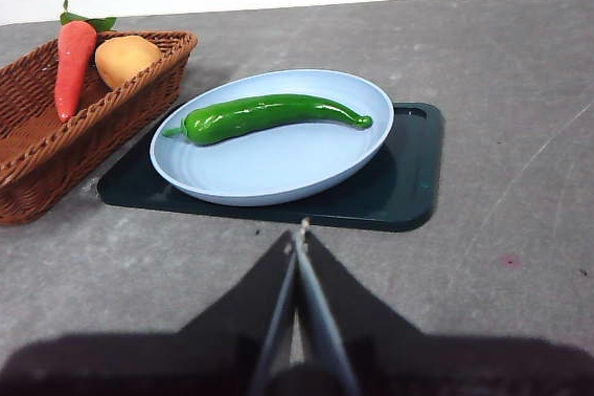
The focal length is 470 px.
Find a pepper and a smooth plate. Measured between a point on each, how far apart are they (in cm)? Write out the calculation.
Pepper: pixel (269, 114), depth: about 41.3 cm
Smooth plate: pixel (269, 177), depth: about 36.5 cm
Difference in the image plane: about 5.3 cm
Depth difference = 41.3 - 36.5 = 4.8 cm
Straight-line distance = sqrt(difference in the image plane^2 + depth difference^2) = sqrt(5.3^2 + 4.8^2) = 7.2 cm
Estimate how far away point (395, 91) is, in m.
0.466
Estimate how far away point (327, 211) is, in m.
0.326
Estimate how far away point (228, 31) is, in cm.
70.3
